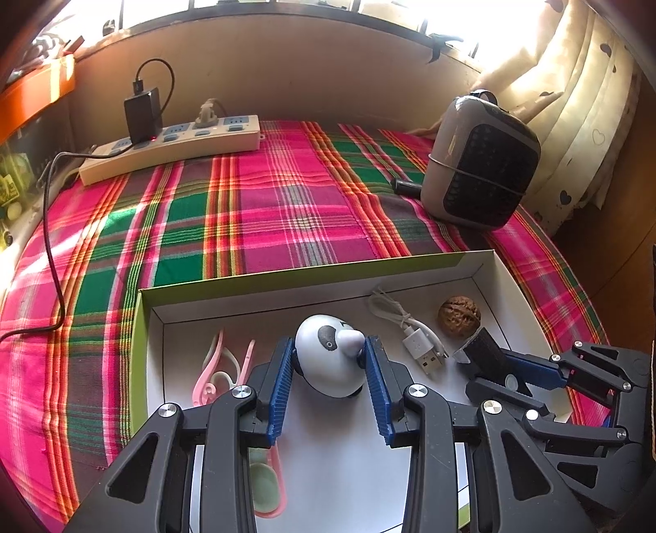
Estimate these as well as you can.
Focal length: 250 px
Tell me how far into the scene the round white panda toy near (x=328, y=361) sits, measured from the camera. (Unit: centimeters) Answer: 10.9 centimeters
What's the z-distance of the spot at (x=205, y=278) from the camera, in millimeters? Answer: 151 millimeters
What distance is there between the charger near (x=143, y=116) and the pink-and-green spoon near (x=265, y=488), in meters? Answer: 0.353 meters
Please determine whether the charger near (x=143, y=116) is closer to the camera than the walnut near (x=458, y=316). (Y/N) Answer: N
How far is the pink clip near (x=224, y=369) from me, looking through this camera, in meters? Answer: 0.111 meters
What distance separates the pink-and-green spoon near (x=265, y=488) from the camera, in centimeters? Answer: 7.2 centimeters
